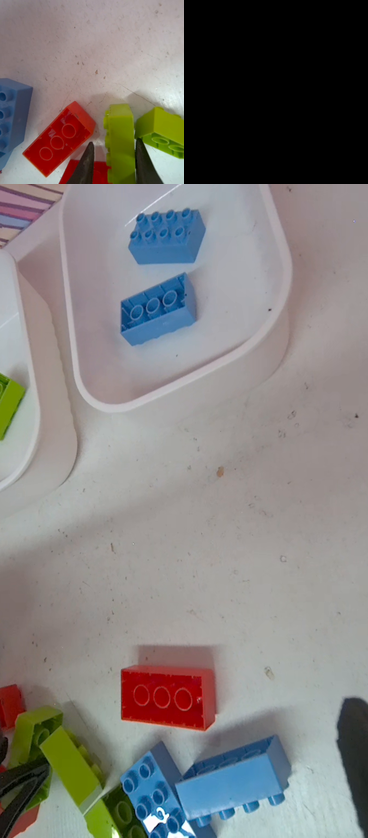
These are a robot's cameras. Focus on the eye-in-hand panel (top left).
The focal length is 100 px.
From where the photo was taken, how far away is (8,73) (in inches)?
4.85

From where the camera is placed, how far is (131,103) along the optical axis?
0.10m

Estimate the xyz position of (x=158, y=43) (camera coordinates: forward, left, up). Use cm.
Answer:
(8.8, -6.3, 4.3)

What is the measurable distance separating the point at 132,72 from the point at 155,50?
0.03 meters

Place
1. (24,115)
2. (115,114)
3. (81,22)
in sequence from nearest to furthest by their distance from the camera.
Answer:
(115,114) → (81,22) → (24,115)

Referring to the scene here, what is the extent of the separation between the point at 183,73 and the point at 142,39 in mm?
50

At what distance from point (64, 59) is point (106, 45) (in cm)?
4.4

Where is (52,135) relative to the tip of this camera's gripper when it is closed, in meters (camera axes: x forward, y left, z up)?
(0.008, 0.047, 0.012)

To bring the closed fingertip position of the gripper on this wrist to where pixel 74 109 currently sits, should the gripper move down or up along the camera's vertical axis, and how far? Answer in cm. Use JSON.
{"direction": "up", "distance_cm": 3.5}

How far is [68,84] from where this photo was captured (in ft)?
0.37

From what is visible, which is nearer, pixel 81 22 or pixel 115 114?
pixel 115 114

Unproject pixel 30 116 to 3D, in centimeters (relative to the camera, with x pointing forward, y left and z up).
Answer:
(12.7, 6.8, -2.5)

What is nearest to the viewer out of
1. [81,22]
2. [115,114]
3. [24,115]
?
[115,114]

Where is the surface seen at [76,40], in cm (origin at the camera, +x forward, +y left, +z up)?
(10.4, 1.5, 4.7)

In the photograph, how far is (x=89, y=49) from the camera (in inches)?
4.03

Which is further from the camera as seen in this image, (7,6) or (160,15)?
(7,6)

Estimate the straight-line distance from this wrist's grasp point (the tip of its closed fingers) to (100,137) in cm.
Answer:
2.1

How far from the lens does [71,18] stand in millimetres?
101

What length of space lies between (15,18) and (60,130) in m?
0.11

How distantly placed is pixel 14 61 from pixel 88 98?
0.09m

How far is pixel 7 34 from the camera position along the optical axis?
4.59 inches

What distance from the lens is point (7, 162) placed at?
14.3 cm

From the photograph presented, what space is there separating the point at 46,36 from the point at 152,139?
0.433 feet

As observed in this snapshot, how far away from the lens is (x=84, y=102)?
11.2 centimetres

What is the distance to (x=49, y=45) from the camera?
0.11m

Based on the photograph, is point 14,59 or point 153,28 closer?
point 153,28

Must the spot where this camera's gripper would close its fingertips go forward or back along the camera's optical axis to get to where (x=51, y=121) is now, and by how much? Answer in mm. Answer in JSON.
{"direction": "forward", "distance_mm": 29}
